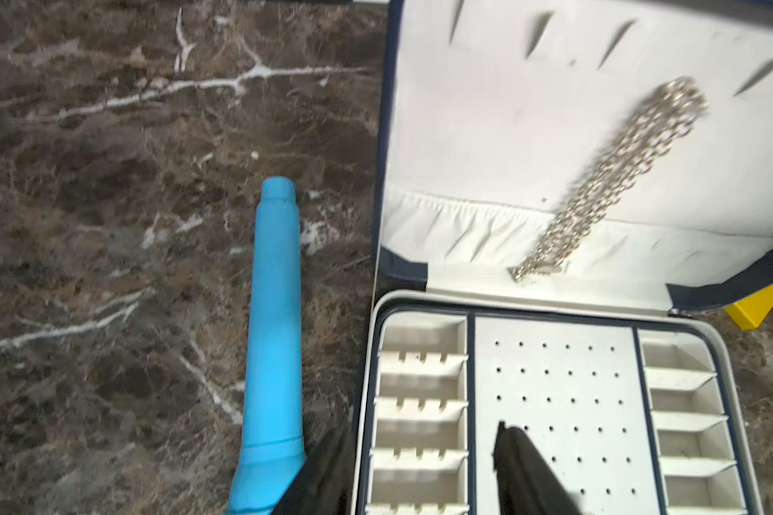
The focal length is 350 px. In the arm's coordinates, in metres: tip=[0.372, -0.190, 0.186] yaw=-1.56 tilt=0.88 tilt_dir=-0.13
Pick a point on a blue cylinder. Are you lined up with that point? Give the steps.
Blue cylinder: at (272, 347)
Where the gripper would land if lowered straight down: (391, 421)
Gap right in the picture ≈ -0.074 m
Gap up in the picture ≈ 0.039 m
Picture right, in the arm's axes = (cos(yaw), sin(yaw)) = (cos(-1.56), sin(-1.56)) = (0.011, -1.000)
Picture up, in the arm's axes = (-sin(yaw), cos(yaw)) = (1.000, 0.011)
Move = gap right × picture right + gap up × picture up = -0.074 × (0.011, -1.000) + 0.039 × (1.000, 0.011) = (0.038, 0.074) m
New position = tip + move = (0.372, -0.190) + (0.038, 0.074) = (0.410, -0.116) m
Length of the move = √(0.038² + 0.074²) = 0.083 m
Lined up (within 0.02 m)? 0.083 ≥ 0.02, so no
